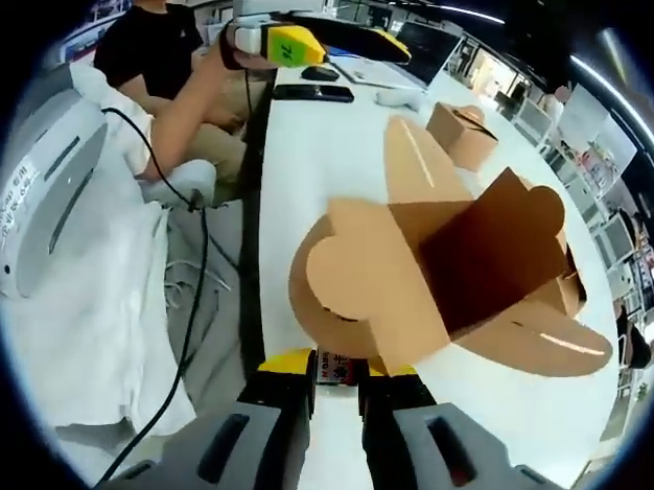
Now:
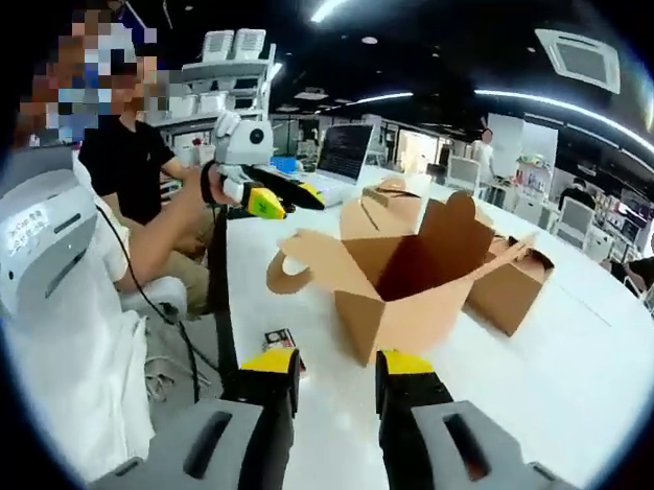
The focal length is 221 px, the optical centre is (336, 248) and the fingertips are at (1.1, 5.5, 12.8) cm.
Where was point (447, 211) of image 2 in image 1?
[526, 201]
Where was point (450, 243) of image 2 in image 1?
[517, 243]
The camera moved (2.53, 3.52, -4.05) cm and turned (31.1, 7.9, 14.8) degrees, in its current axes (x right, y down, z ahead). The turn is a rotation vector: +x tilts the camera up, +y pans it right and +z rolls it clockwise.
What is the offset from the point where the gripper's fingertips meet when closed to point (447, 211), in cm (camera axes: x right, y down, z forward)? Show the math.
Match in image 1: (526, 201)
Lens distortion: too large to triangulate
Depth by eye ≈ 19.5 cm
Right of the camera ≈ 10.9 cm
Down from the camera ≈ -3.6 cm
Offset = (right, down, depth) - fingertips = (10.9, -3.6, 19.5) - (1.1, 5.5, 12.8) = (9.8, -9.1, 6.7) cm
If I closed now, would that point be between the fingertips? no
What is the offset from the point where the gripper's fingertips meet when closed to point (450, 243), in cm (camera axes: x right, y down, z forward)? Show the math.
Match in image 1: (517, 243)
Lens distortion: too large to triangulate
Depth by eye ≈ 18.9 cm
Right of the camera ≈ 10.8 cm
Down from the camera ≈ -0.4 cm
Offset = (right, down, depth) - fingertips = (10.8, -0.4, 18.9) - (1.1, 5.5, 12.8) = (9.7, -5.9, 6.1) cm
If I closed now, would that point be between the fingertips? no
